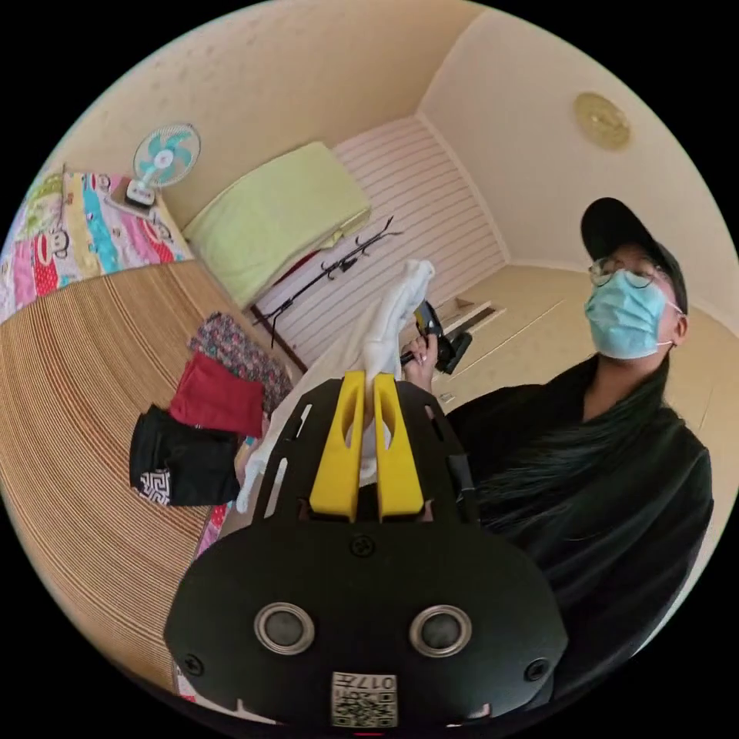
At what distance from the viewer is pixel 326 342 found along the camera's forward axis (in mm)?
2148

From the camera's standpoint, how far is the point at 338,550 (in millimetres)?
44

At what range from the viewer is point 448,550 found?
0.044 metres

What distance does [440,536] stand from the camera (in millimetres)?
47

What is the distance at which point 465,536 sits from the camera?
47 mm

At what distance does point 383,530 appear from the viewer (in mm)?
50

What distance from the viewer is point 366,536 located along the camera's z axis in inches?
1.90

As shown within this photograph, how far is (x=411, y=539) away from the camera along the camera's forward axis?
0.154 ft

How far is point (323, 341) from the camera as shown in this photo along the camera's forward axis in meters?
2.140
